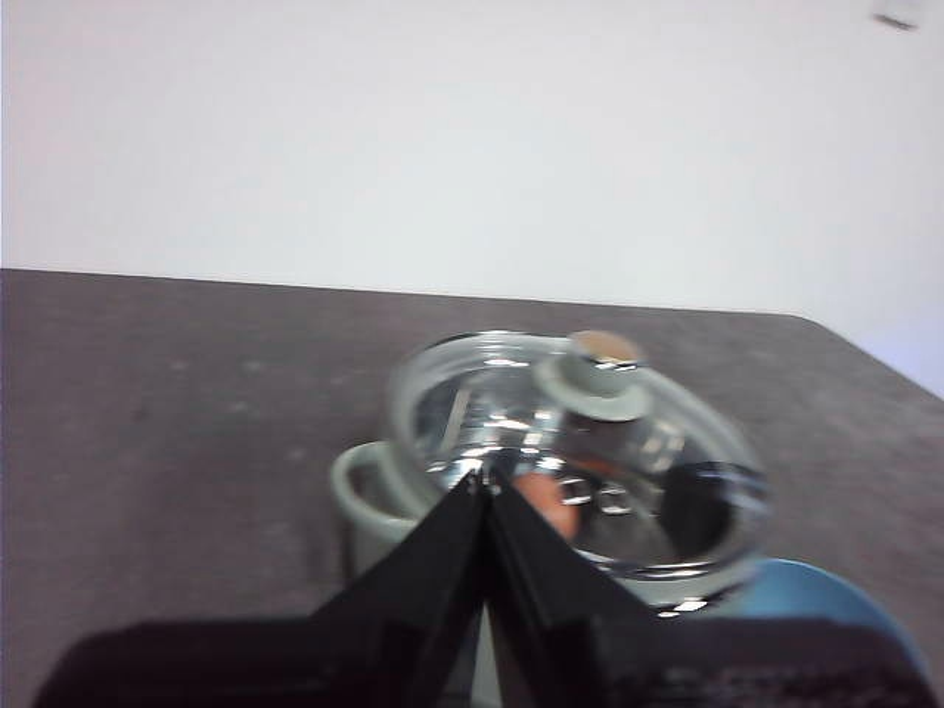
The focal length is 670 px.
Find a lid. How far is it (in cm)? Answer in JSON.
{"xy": [643, 478], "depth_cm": 49.4}
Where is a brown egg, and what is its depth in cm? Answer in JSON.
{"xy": [539, 487], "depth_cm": 45.5}
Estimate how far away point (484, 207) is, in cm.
87.0
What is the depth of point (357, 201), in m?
0.811
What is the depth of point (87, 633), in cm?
36.8
